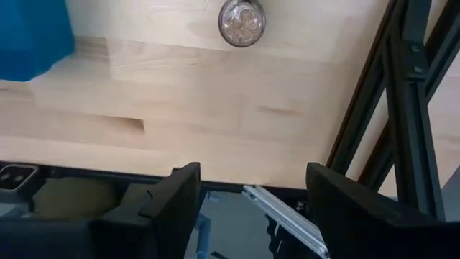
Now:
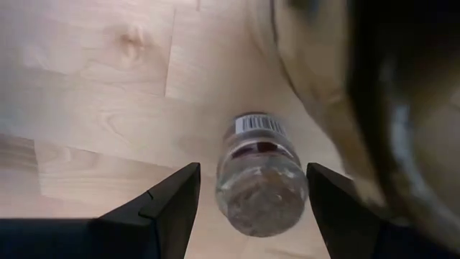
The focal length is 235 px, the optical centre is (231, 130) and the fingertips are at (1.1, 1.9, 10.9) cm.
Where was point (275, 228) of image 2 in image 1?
[250, 34]
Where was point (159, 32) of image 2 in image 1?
out of view
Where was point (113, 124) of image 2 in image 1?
[150, 18]
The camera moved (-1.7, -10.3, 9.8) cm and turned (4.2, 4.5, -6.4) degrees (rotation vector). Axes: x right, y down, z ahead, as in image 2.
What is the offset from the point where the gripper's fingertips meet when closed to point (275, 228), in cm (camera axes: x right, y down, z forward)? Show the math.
Match in image 1: (250, 34)
Lens distortion: small
With the camera's turn undone = (250, 34) rotated by (-4.2, -4.5, 6.4) degrees = (241, 56)
Parallax in y = 56 − 228 = -172 px
Pixels from centre = 56 − 130 = -74 px
Depth = (focal length × move down − pixels from centre × move ahead) ÷ parallax = (235 × (-10.3) − (-74) × 9.8) ÷ (-172) = (-2420.5 − (-725.2)) ÷ (-172) = -1695.3 ÷ (-172) = 9.9 cm
Right of the camera = (x − centre x) × depth ÷ focal length = (275 − 231) × 9.9 ÷ 235 = 1.9 cm
Down from the camera = (y − centre y) × depth ÷ focal length = (228 − 130) × 9.9 ÷ 235 = 4.1 cm
Offset = (right, down, depth) − fingertips = (1.9, 4.1, 9.9) − (1.1, 1.9, 10.9) = (0.8, 2.2, -1.0) cm
Between the fingers? maybe
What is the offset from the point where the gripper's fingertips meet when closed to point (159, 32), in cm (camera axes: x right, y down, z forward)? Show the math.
Match in image 1: out of view, so can't triangulate
Estimated depth ≈ 11.9 cm
Right of the camera = (x − centre x) × depth ÷ focal length = (159 − 231) × 11.9 ÷ 235 = -3.6 cm
Down from the camera = (y − centre y) × depth ÷ focal length = (32 − 130) × 11.9 ÷ 235 = -5.0 cm
Offset = (right, down, depth) − fingertips = (-3.6, -5.0, 11.9) − (1.1, 1.9, 10.9) = (-4.7, -6.9, 1.0) cm
Between the fingers? no
